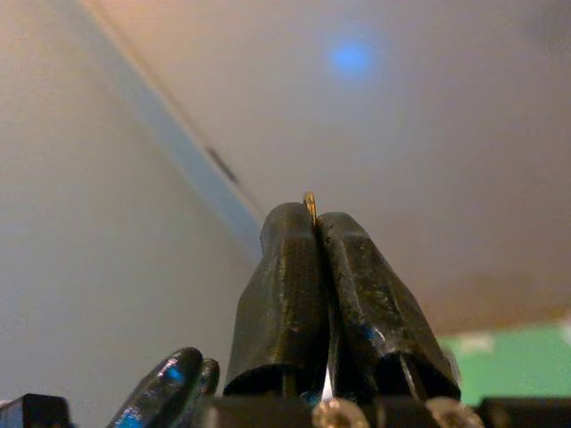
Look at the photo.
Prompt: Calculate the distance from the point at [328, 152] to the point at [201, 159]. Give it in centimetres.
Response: Straight line: 37.1 cm.

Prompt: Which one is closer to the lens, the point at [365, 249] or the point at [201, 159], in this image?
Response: The point at [365, 249] is the nearer one.

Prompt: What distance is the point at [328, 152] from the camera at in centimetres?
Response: Its depth is about 84.6 cm.

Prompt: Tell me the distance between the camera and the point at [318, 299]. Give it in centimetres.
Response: That's 6.2 cm.

